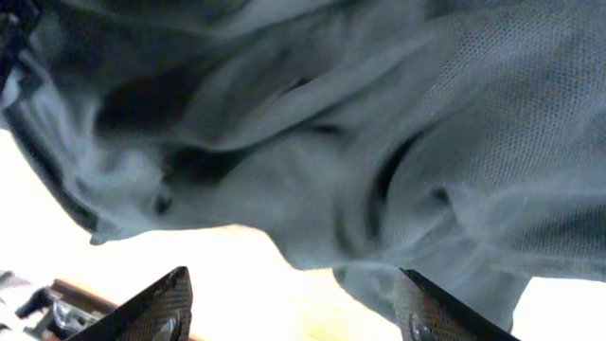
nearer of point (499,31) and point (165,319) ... point (165,319)
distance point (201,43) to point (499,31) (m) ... 0.134
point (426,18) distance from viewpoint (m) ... 0.116
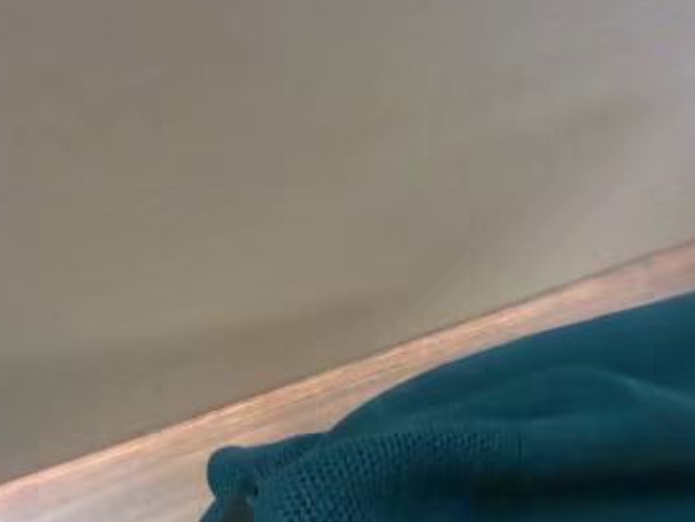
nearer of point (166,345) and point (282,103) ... point (282,103)
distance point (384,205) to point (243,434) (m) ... 0.250
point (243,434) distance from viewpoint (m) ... 0.551
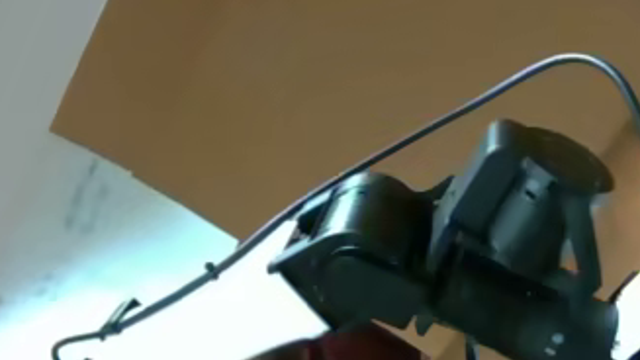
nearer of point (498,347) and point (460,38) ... point (498,347)
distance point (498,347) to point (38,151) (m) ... 2.391
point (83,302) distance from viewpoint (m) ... 2.636
